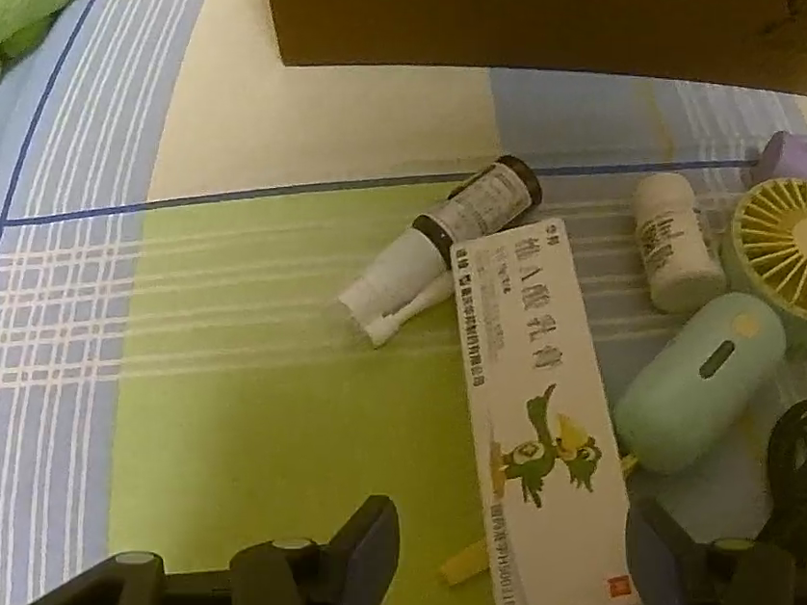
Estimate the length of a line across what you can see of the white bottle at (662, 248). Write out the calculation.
Real span: about 2.5 cm
Endpoints: (639, 257), (704, 233)
Span in the image = sqrt((704 - 639)^2 + (257 - 233)^2) = 69 px
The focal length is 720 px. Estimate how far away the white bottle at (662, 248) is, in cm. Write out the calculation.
Distance = focal length * real span / span in the image = 720 * 2.5 / 69 = 26.1 cm
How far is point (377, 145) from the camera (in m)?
0.28
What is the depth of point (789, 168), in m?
0.26
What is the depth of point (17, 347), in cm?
22.9
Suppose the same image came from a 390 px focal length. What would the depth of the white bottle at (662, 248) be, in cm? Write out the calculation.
Distance = focal length * real span / span in the image = 390 * 2.5 / 69 = 14.1 cm
